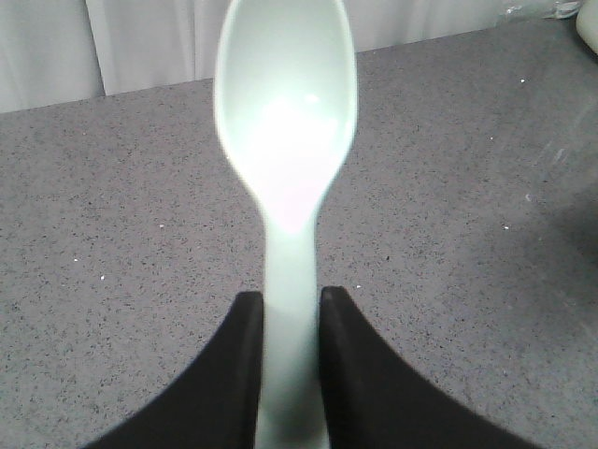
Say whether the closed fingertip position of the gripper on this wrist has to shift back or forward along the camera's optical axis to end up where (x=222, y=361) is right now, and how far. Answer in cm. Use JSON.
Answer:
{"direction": "back", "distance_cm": 3.7}

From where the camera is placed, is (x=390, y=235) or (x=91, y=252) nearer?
(x=91, y=252)

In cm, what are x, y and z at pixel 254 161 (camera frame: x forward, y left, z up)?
(14.4, 1.1, 1.4)

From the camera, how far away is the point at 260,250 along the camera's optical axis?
1.691ft

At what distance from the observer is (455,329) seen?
18.68 inches

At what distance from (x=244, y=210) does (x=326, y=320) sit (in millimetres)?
455

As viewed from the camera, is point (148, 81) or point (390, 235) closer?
point (390, 235)

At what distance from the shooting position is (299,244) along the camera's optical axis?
11.4 cm

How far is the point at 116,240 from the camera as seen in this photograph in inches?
19.98

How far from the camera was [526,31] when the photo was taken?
903 millimetres

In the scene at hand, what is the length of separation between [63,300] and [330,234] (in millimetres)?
288

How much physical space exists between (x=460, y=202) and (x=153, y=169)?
389 millimetres

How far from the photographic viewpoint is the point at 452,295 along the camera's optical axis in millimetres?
500

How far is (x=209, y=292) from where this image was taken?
0.48 meters

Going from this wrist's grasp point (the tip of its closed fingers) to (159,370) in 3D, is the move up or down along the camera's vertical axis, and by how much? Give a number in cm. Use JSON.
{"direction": "down", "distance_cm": 12.0}

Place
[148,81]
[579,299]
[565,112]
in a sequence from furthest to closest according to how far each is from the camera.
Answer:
[565,112] → [148,81] → [579,299]

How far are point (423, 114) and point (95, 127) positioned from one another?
47.0 centimetres

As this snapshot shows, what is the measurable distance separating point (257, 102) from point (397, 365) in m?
0.10

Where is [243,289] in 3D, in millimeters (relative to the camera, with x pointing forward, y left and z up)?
(482, 47, -88)

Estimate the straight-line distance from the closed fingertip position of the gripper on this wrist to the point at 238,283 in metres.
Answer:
0.37

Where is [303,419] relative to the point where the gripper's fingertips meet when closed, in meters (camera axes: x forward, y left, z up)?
(-0.015, -0.003, -0.019)

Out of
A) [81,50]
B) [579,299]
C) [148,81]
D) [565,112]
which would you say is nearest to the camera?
[579,299]

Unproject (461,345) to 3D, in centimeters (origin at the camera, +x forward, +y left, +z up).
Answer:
(46.3, -17.1, -14.0)

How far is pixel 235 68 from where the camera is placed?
0.15 meters

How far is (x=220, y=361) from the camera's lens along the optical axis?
3.28 inches

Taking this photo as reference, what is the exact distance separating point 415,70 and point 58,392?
26.83 inches

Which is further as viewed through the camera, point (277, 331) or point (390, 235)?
point (390, 235)
